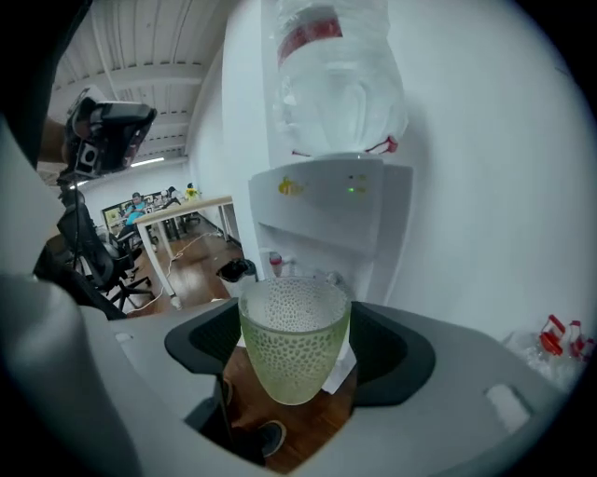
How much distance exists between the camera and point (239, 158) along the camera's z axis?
0.675 meters

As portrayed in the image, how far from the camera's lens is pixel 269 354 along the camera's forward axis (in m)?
0.060

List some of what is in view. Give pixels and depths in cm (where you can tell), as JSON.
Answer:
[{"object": "dispenser", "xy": [326, 205]}, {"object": "pale green dimpled cup", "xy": [291, 326], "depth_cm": 10.2}]

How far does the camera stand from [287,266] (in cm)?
31.6

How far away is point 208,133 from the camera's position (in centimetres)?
167.6

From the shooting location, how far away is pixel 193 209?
1078 millimetres

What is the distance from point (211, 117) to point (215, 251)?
1.967 m

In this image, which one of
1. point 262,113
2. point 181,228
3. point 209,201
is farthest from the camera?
point 181,228

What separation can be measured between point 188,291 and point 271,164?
4.619 ft

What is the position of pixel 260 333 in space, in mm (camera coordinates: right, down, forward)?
(-19, 50, 61)

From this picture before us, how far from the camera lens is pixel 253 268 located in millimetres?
954

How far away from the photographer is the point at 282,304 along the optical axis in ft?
0.335

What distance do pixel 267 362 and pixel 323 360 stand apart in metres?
0.031

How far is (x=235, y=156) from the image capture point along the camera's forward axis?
70.5 centimetres

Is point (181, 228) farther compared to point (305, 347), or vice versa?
point (181, 228)

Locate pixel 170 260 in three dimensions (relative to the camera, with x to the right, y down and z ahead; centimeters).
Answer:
(-188.1, 38.2, 162.2)

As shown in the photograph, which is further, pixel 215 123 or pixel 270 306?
pixel 215 123

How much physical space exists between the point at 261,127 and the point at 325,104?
41.8 cm
